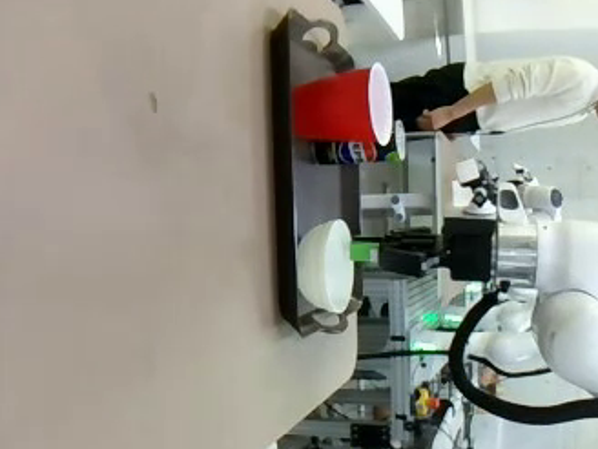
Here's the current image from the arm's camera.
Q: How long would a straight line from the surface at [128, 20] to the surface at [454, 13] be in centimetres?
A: 357.5
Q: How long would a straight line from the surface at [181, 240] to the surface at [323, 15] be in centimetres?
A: 52.4
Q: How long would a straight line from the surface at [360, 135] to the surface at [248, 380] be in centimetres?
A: 30.8
